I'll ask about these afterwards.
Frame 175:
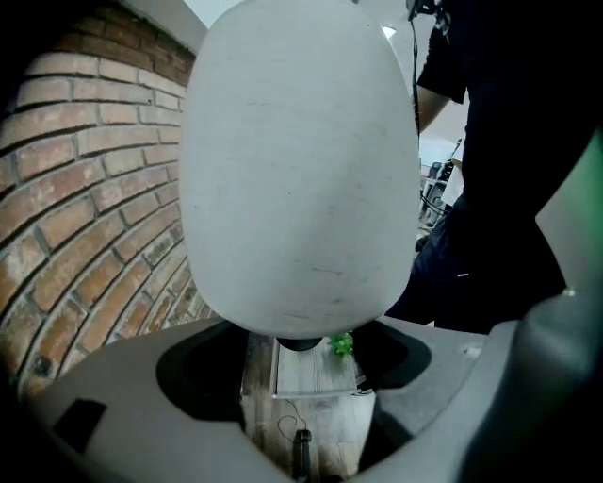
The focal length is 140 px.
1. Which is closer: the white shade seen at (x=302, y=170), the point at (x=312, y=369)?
white shade seen at (x=302, y=170)
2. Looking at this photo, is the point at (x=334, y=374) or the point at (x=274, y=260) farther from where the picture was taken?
point at (x=334, y=374)
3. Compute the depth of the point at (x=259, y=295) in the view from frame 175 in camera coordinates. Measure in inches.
1.8
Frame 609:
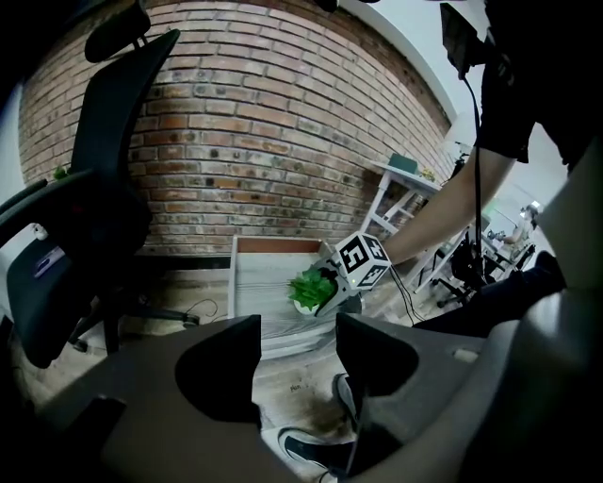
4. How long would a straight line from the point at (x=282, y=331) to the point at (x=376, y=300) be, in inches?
34.3
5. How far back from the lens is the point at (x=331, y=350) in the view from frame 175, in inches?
19.0
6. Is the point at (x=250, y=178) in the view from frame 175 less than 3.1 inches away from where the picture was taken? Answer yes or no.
Yes
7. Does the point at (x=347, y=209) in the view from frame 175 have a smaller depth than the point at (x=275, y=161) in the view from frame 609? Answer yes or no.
Yes
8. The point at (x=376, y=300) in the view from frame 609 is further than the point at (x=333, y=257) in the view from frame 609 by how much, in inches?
24.8
